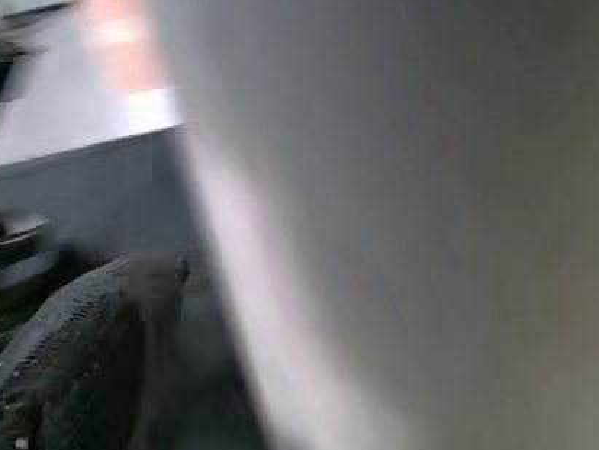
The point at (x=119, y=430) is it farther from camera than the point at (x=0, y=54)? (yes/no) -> No
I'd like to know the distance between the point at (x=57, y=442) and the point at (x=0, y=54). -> Approximately 12.5 centimeters
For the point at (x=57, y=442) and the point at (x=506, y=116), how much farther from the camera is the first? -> Approximately 2.1 centimeters
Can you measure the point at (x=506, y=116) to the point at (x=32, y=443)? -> Approximately 5.6 centimeters
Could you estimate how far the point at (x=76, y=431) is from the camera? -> Approximately 6.6 centimeters
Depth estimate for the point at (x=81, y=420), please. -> Approximately 6.6 centimeters
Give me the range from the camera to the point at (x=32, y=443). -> Approximately 6.2 centimeters
